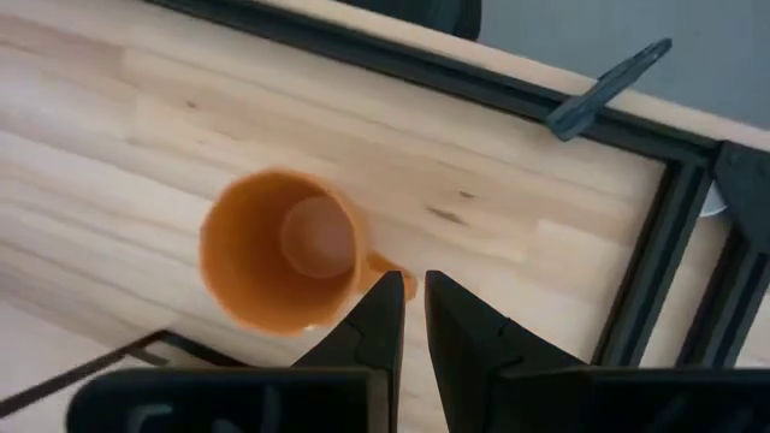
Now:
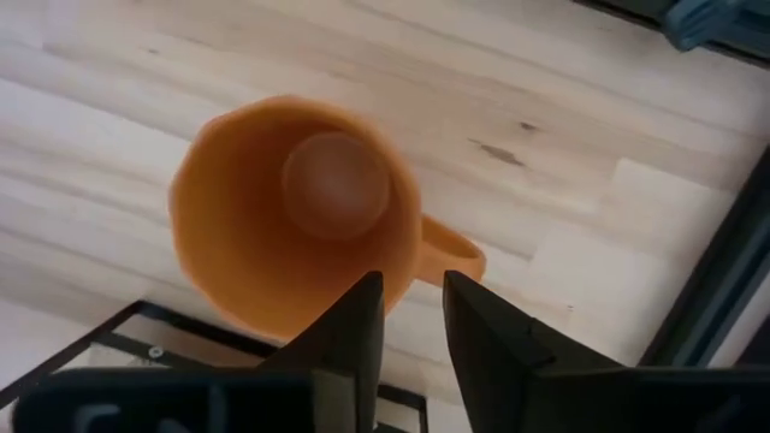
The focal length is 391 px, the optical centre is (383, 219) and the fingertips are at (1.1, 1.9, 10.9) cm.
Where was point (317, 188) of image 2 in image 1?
[307, 239]
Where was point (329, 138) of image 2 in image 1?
[316, 202]
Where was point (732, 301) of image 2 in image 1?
[638, 333]
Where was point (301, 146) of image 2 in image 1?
[295, 207]
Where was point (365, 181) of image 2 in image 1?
[343, 234]
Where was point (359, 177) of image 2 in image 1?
[338, 231]
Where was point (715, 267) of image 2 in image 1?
[622, 306]
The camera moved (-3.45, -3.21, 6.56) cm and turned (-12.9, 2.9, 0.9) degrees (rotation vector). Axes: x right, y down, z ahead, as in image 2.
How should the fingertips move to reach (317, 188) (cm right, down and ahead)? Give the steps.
Match in image 1: (307, 239)
Lens distortion: small
Without the rotation = (307, 239) rotated by (12.9, -2.9, -0.9) degrees = (285, 151)
Shift in y = 151 − 188 = -37 px
Pixels from centre = 151 − 219 = -68 px
Depth = (focal length × move down − pixels from centre × move ahead) ÷ shift = (391 × (-3.21) − (-68) × 6.56) ÷ (-37) = (-1255.11 − (-446.08)) ÷ (-37) = -809.03 ÷ (-37) = 21.9 cm
Right of the camera = (x − centre x) × depth ÷ focal length = (317 − 383) × 21.9 ÷ 391 = -3.7 cm
Down from the camera = (y − centre y) × depth ÷ focal length = (188 − 219) × 21.9 ÷ 391 = -1.7 cm
Offset = (right, down, depth) − fingertips = (-3.7, -1.7, 21.9) − (1.1, 1.9, 10.9) = (-4.8, -3.6, 11.0) cm
Would the fingertips close on that exact spot? no
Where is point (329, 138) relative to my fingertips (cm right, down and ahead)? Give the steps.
Match in image 1: (316, 202)
Lens distortion: small
Without the rotation = (316, 202) rotated by (12.9, -2.9, -0.9) degrees = (292, 112)
Shift in x = 292 − 329 = -37 px
Pixels from centre = 292 − 383 = -91 px
Depth = (focal length × move right − pixels from centre × move ahead) ÷ shift = (391 × (-3.45) − (-91) × 6.56) ÷ (-37) = (-1348.95 − (-596.96)) ÷ (-37) = -751.99 ÷ (-37) = 20.3 cm
Right of the camera = (x − centre x) × depth ÷ focal length = (329 − 383) × 20.3 ÷ 391 = -2.8 cm
Down from the camera = (y − centre y) × depth ÷ focal length = (138 − 219) × 20.3 ÷ 391 = -4.2 cm
Offset = (right, down, depth) − fingertips = (-2.8, -4.2, 20.3) − (1.1, 1.9, 10.9) = (-3.9, -6.1, 9.4) cm
Would the fingertips close on that exact spot? no
